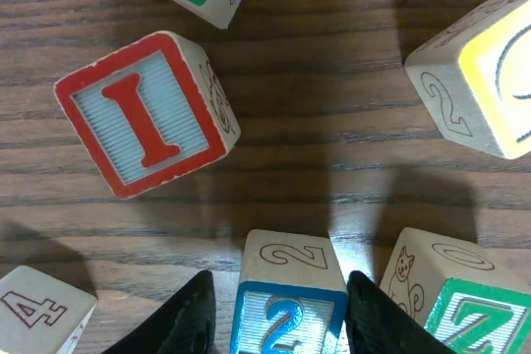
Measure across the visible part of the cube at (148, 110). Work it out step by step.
True span ≈ 2.9 cm
Edge pixels: (119, 50), (180, 175)
Span in the image = sqrt((180 - 119)^2 + (175 - 50)^2) = 139 px
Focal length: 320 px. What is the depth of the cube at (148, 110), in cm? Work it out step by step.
Depth = focal length * true span / span in the image = 320 * 2.9 / 139 = 6.7 cm
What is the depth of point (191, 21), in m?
0.09
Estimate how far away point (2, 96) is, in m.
0.10
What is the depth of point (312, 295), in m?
0.08
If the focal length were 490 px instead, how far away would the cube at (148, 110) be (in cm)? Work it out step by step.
Depth = focal length * true span / span in the image = 490 * 2.9 / 139 = 10.2 cm
